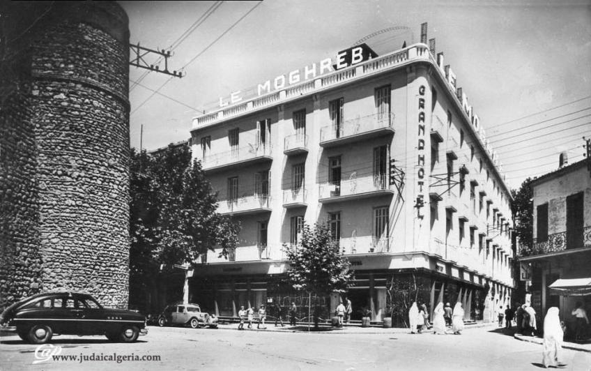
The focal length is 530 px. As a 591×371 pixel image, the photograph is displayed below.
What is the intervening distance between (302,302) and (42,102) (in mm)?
22729

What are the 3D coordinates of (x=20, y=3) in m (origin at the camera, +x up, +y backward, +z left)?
(3.03, -8.83, 4.57)

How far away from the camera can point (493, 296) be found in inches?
1594

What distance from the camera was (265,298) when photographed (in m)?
31.4

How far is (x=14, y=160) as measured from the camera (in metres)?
8.75

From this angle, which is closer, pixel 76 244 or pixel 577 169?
pixel 76 244

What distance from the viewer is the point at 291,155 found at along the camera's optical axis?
30.5 metres

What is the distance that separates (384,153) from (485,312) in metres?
16.9

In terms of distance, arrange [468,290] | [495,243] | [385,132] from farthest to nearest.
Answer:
[495,243] → [468,290] → [385,132]

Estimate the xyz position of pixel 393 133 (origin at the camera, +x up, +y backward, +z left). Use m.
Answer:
(2.65, -27.16, -5.00)

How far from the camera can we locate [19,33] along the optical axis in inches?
349

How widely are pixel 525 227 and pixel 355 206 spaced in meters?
21.6

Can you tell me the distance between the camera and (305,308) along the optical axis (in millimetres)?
29469

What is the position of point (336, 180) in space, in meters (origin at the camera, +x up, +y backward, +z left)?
(0.29, -29.36, -2.25)

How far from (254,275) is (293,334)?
9736mm

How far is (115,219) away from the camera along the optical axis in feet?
30.0

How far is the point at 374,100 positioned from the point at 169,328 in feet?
52.8

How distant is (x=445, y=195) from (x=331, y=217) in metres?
6.48

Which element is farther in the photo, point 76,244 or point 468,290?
point 468,290

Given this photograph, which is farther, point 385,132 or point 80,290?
point 385,132

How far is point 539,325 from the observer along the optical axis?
23.8 m

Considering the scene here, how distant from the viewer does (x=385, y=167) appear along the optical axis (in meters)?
27.5

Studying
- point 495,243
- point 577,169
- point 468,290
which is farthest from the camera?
point 495,243
